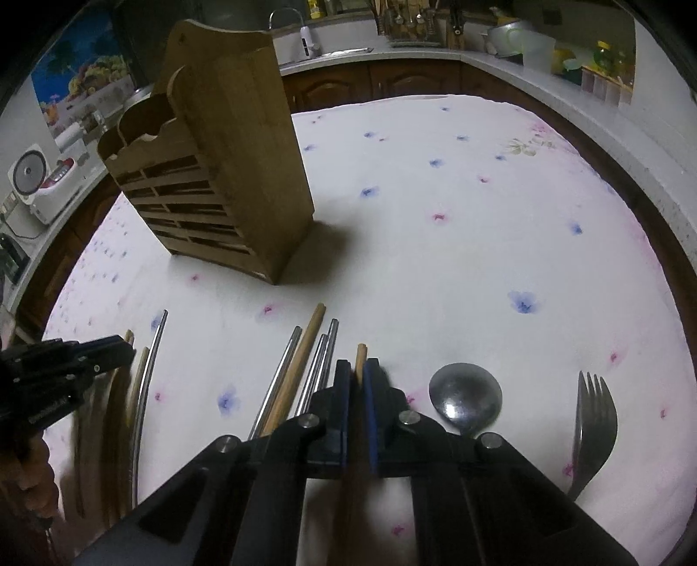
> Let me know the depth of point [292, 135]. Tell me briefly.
Approximately 5.3 in.
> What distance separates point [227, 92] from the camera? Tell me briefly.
3.3 in, roughly.
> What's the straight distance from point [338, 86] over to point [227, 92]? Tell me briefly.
They're about 41.3 in apart.
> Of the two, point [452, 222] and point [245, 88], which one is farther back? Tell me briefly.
Probably point [452, 222].
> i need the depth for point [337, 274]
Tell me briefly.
I'd estimate 6.4 in.
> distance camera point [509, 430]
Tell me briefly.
About 3.8 in from the camera.
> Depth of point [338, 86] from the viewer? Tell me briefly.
Roughly 32.2 in.
